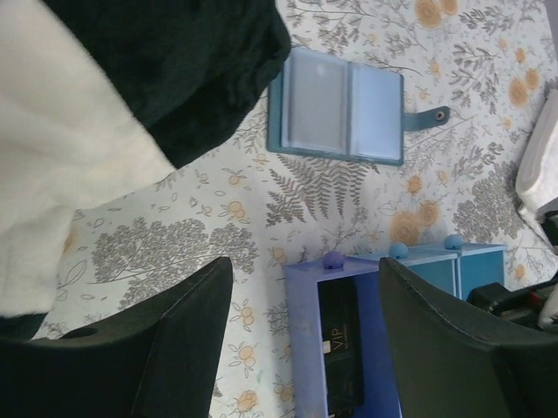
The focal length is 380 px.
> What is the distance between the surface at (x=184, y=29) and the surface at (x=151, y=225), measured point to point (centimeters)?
17.0 centimeters
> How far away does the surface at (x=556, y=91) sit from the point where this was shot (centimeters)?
Somewhere near 51.0 centimeters.
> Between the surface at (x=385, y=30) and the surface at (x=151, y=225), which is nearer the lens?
The surface at (x=151, y=225), by the look of it.
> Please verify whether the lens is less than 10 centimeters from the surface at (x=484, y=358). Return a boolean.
true
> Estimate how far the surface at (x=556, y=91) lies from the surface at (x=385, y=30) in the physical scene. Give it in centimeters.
Around 30.3 centimeters.
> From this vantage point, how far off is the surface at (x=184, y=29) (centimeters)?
Close to 19.3 centimeters.
